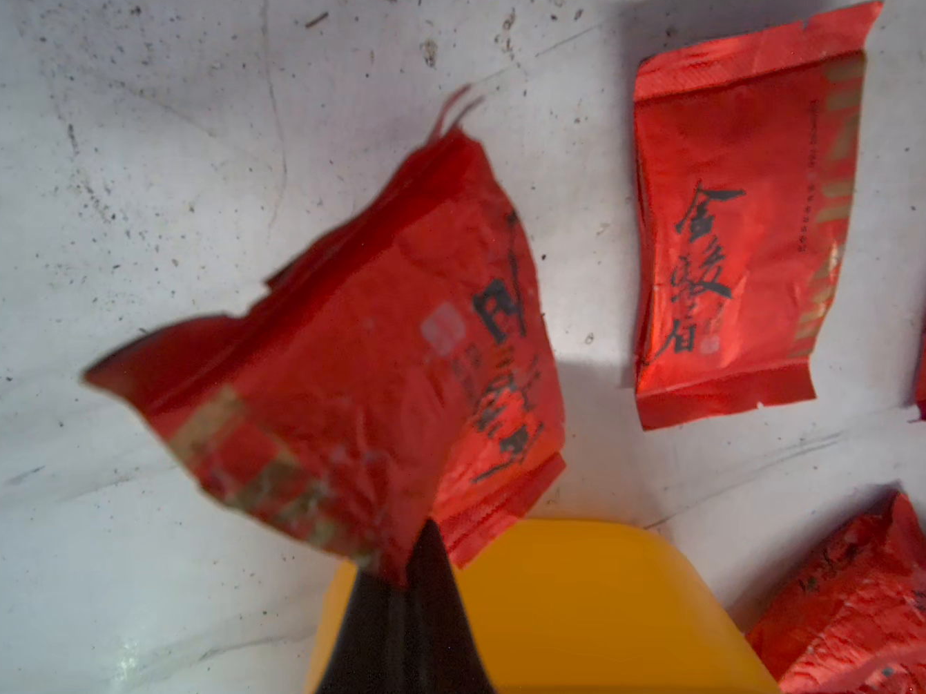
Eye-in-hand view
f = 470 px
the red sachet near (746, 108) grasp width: 5.4 cm.
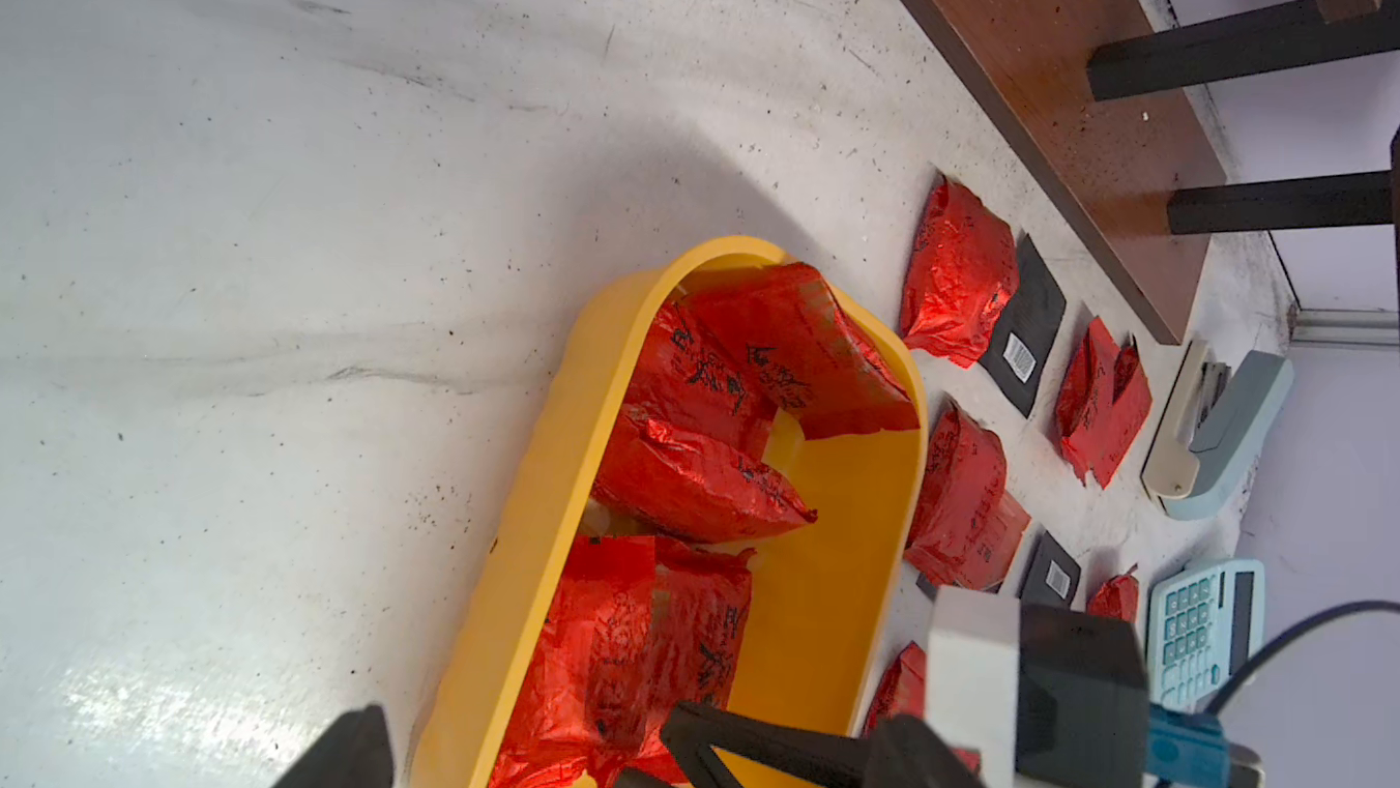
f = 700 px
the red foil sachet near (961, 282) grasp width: 5.9 cm.
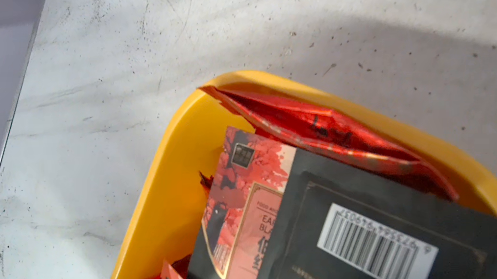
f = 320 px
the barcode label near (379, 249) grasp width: 1.6 cm.
